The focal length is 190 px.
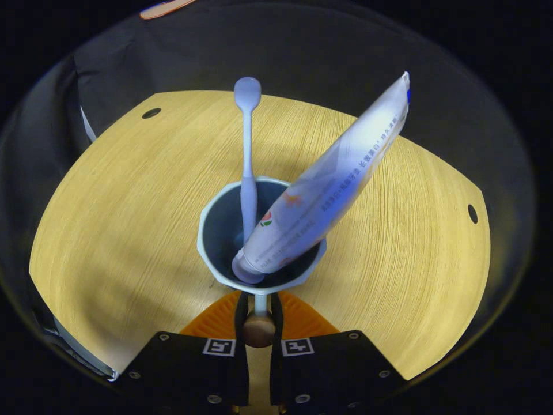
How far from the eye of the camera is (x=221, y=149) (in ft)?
0.899

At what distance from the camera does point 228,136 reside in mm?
288

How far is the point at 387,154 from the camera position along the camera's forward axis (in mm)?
306

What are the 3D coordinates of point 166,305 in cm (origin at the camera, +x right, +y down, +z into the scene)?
(-12.8, 13.4, 16.3)

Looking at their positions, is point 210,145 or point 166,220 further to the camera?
point 210,145

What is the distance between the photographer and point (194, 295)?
6.91 inches

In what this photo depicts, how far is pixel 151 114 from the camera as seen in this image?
322 millimetres

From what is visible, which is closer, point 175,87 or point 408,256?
point 408,256

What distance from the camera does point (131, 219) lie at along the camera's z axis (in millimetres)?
207

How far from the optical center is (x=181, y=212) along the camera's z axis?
8.67 inches

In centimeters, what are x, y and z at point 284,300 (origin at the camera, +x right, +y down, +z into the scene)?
(0.7, 7.3, 11.5)

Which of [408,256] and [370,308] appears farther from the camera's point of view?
[408,256]

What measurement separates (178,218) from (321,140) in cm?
26.9

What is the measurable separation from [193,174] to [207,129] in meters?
0.119

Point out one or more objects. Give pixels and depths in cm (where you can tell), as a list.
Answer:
- toothpaste (335, 178)
- toothbrush (247, 144)
- cup (209, 253)
- desk (116, 202): 21.6 cm

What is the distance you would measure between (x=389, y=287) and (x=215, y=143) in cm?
36.2

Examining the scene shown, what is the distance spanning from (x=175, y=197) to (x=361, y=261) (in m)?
0.267

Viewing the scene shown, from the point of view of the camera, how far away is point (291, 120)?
1.049 feet
